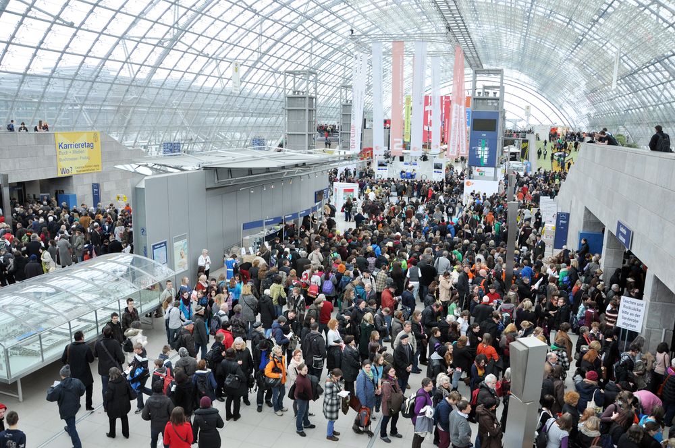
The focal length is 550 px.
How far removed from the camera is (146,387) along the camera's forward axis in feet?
29.6

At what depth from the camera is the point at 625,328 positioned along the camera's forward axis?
413 inches

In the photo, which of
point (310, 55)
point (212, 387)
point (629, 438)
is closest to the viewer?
point (629, 438)

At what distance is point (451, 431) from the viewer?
6.92 metres

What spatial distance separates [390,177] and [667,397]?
33429 millimetres

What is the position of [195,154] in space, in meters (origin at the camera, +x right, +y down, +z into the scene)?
(-5.39, -2.65, 20.81)

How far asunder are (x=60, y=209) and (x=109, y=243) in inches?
296

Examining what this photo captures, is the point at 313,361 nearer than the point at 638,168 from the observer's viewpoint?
Yes

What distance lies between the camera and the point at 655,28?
30219 mm

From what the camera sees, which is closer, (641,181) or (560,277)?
(641,181)

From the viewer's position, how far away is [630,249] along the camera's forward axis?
12.0 meters

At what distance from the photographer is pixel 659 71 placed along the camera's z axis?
36750 mm

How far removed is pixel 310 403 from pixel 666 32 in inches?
1189

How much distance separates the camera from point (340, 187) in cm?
2908

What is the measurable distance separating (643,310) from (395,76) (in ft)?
57.8

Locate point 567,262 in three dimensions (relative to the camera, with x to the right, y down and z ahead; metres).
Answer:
(6.60, 1.09, 15.75)

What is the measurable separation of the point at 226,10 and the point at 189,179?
70.2 feet

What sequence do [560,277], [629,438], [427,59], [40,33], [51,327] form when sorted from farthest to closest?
[427,59]
[40,33]
[560,277]
[51,327]
[629,438]

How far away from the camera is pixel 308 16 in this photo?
129ft

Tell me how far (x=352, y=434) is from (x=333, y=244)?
8082 mm

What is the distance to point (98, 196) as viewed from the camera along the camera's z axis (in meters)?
27.3

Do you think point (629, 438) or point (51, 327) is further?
point (51, 327)

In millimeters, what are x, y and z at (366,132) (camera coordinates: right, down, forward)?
(3062, -9539, 57219)
